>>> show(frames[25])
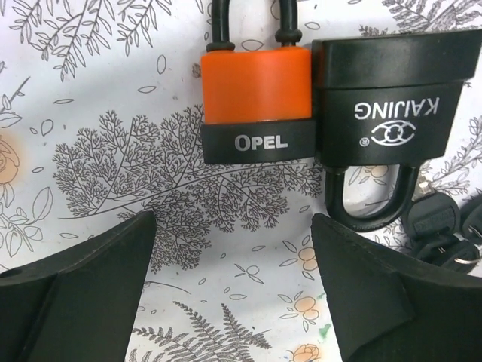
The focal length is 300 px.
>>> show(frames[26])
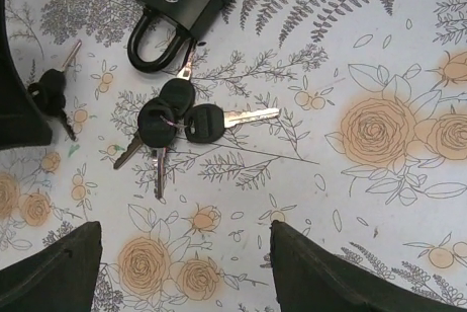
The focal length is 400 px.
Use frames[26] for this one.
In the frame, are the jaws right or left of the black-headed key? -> right
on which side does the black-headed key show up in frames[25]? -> right
